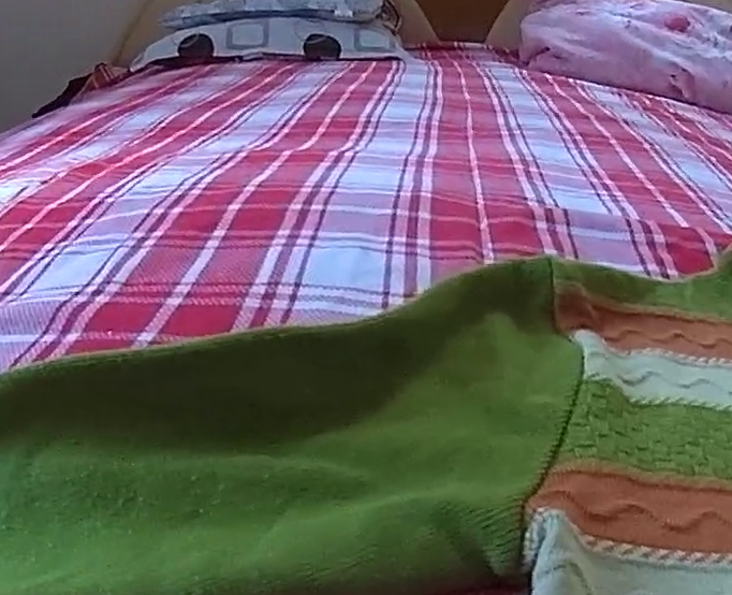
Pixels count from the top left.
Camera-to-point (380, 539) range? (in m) 0.171
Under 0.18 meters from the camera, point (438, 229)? No.
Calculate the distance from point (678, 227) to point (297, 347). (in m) 0.339
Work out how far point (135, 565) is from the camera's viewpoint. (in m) 0.160
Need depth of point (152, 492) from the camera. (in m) 0.187
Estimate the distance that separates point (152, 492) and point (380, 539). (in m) 0.072
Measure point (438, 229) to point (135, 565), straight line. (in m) 0.301
